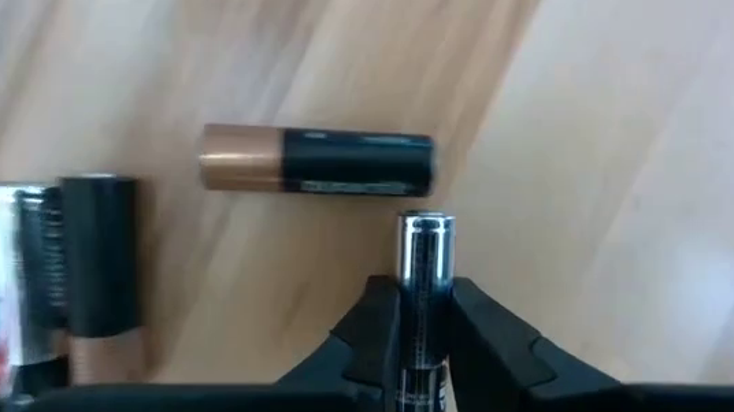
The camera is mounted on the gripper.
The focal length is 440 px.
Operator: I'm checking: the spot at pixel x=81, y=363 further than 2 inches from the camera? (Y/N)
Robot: Y
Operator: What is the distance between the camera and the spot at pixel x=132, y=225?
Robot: Approximately 9.6 centimeters
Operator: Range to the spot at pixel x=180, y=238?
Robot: Approximately 10.1 centimeters
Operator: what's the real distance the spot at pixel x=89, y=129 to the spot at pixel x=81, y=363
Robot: Approximately 4.9 centimeters
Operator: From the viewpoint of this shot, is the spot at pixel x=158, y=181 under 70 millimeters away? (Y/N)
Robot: N
